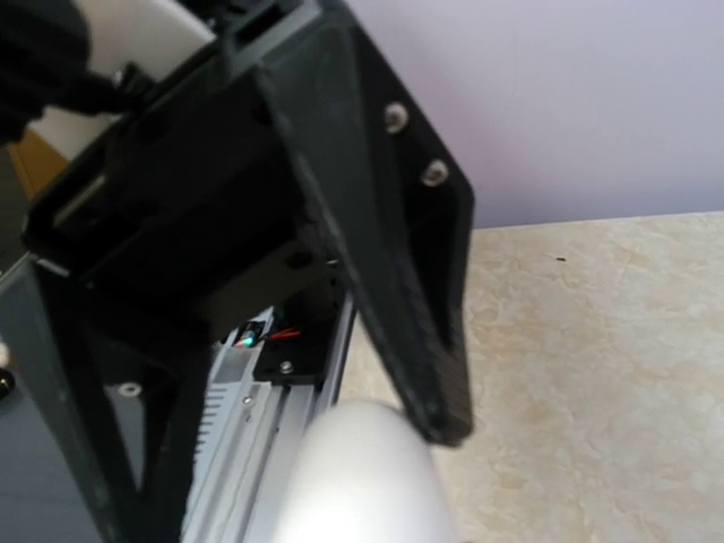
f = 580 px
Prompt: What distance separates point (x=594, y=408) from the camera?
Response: 17.1 inches

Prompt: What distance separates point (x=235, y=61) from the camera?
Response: 4.5 inches

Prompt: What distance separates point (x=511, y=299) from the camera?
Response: 22.7 inches

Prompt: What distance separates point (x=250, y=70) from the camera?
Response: 4.4 inches

